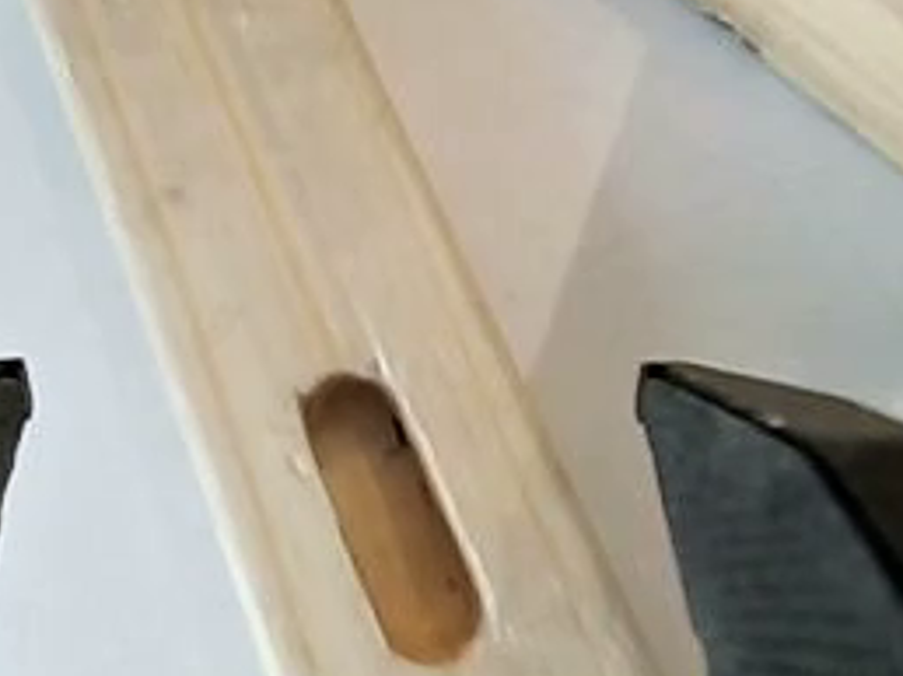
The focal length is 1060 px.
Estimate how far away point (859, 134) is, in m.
0.137
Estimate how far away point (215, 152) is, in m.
0.122
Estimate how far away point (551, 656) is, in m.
0.103
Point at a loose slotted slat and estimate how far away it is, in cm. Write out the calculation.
Position in the image: (369, 495)
Edges: (217, 519), (520, 390)
Span in the image = sqrt((520 - 217)**2 + (519 - 390)**2) = 329 px
Actual span ~ 3.4 cm
Depth = focal length * actual span / span in the image = 1060 * 3.4 / 329 = 11.0 cm
